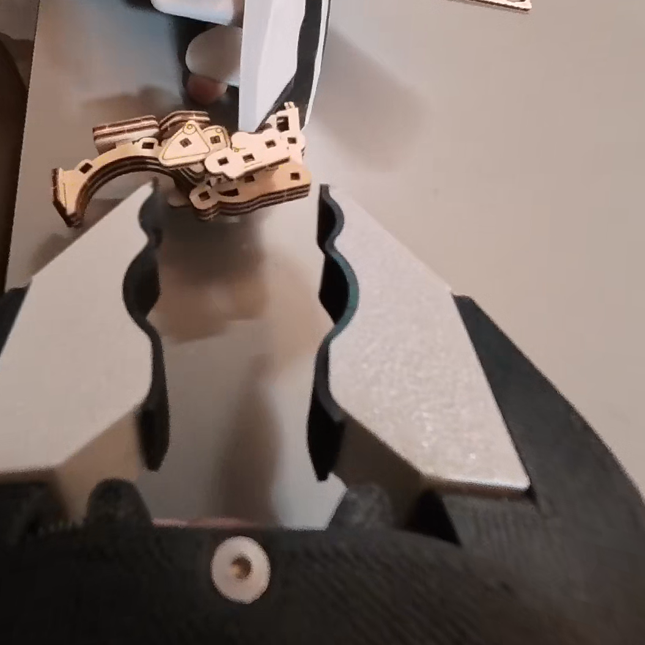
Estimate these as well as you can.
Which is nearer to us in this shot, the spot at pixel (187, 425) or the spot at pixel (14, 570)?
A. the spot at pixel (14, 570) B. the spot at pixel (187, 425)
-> A
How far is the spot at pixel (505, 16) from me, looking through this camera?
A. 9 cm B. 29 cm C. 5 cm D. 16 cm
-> B
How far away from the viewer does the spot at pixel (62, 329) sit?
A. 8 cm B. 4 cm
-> A
